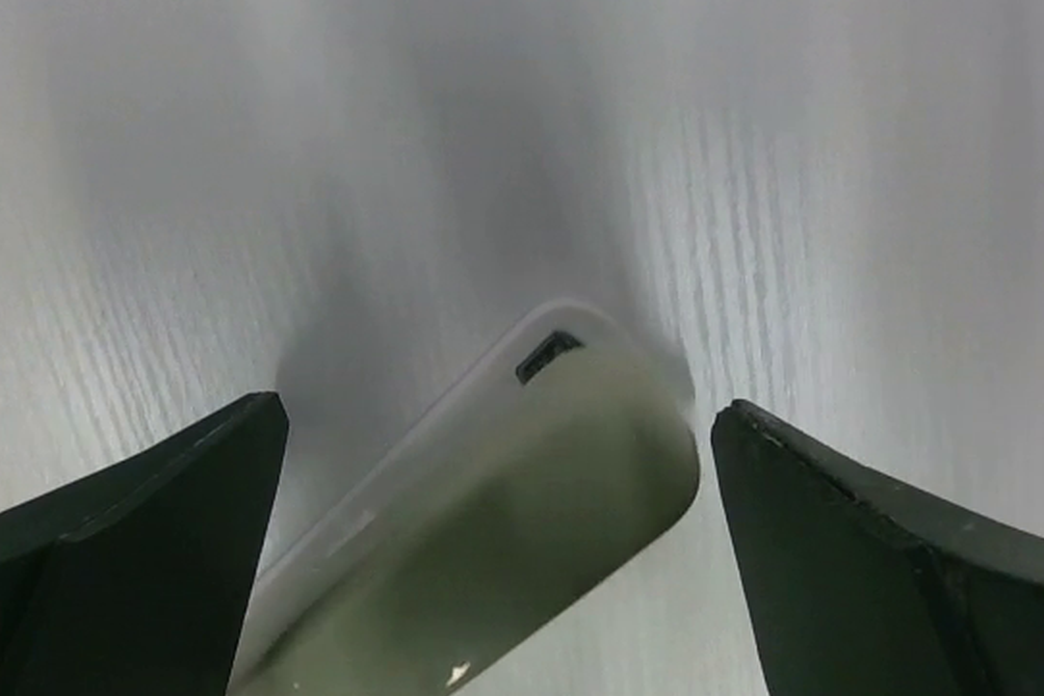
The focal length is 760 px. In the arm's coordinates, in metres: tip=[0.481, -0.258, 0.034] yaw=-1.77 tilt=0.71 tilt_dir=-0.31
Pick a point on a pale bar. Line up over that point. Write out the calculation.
Pale bar: pixel (480, 573)
Where the gripper would land: (494, 420)
Offset right in the image ≈ -0.004 m
Offset up in the image ≈ -0.013 m
Image right, in the arm's axes = (cos(yaw), sin(yaw)) = (cos(-1.77), sin(-1.77)) = (-0.198, -0.980)
Image up, in the arm's axes = (-sin(yaw), cos(yaw)) = (0.980, -0.198)
Move = offset right × image right + offset up × image up = -0.004 × (-0.198, -0.980) + (-0.013) × (0.980, -0.198) = (-0.012, 0.006) m
Target = tip + move = (0.481, -0.258) + (-0.012, 0.006) = (0.469, -0.252) m
Distance to move = √((-0.012)² + 0.006²) = 0.013 m
Lined up to begin with (within 0.02 m)? 0.013 < 0.02, so yes
